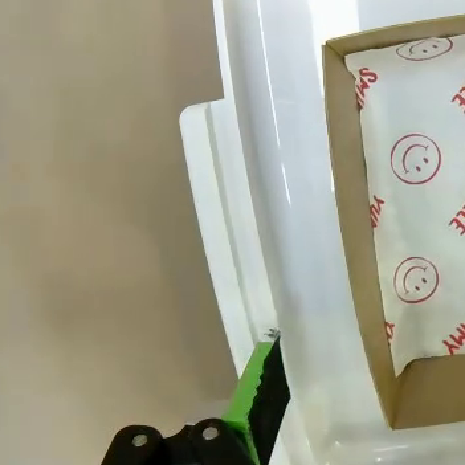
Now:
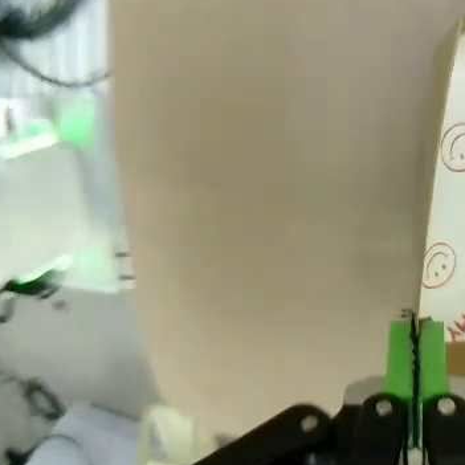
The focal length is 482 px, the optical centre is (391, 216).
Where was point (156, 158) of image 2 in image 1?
out of view
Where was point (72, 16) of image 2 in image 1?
out of view
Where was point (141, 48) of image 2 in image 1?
out of view
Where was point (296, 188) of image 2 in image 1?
[21, 265]
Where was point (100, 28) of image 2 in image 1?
out of view
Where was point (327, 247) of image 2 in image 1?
[77, 343]
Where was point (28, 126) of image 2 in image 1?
out of view
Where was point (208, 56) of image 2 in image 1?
out of view
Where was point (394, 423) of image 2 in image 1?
on the gripper
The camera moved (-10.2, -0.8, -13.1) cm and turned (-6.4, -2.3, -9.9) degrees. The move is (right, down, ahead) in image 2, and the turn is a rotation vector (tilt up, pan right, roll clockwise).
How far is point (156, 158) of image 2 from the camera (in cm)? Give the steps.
Same point in image 1: out of view, so can't triangulate
Depth ~ 31.1 cm
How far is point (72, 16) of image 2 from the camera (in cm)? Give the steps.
Same point in image 1: out of view, so can't triangulate
Depth ~ 40.8 cm
